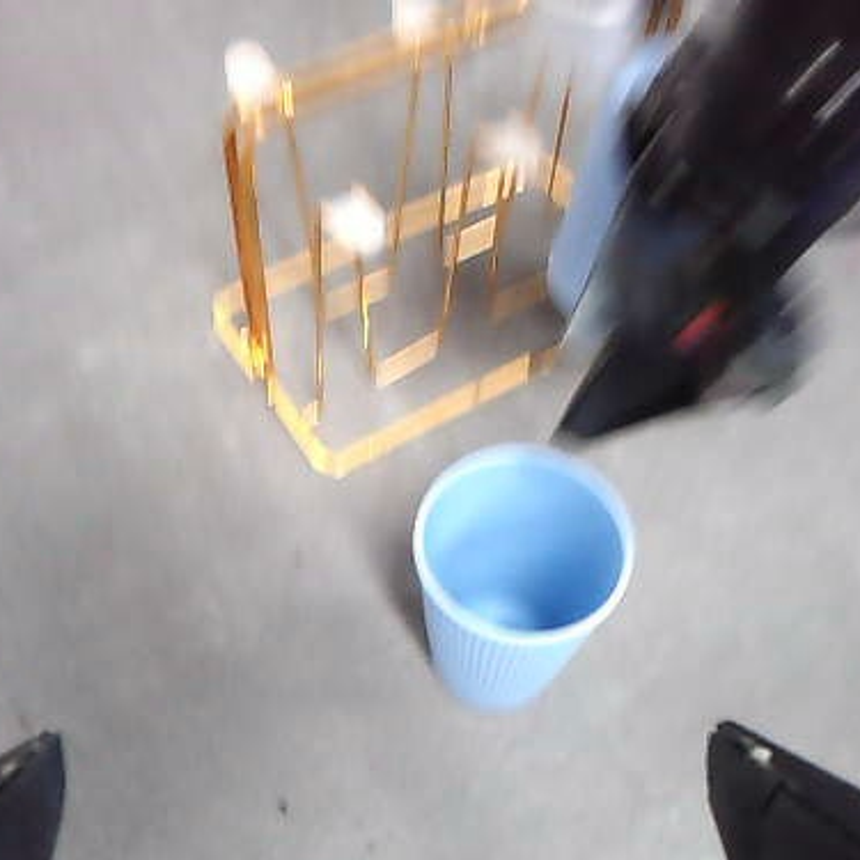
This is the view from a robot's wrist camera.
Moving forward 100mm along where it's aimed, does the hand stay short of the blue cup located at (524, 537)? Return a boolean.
true
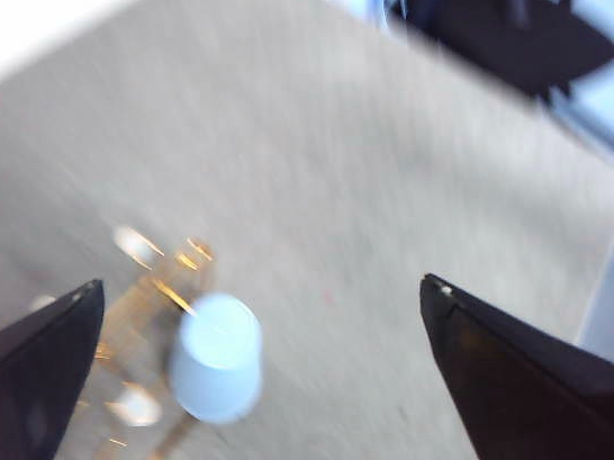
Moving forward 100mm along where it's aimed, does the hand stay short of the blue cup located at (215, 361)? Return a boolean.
true
